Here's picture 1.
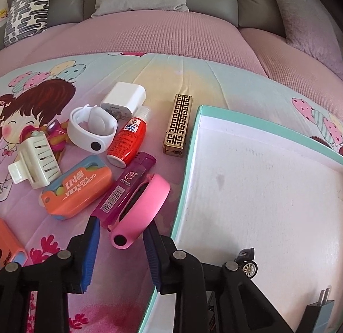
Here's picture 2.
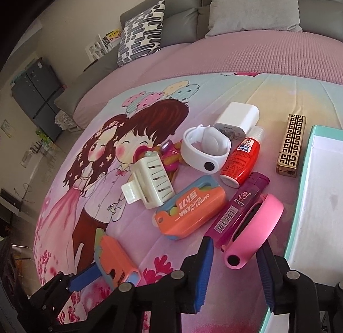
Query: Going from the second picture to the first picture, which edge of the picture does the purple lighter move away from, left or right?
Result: right
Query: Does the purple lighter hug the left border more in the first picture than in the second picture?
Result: yes
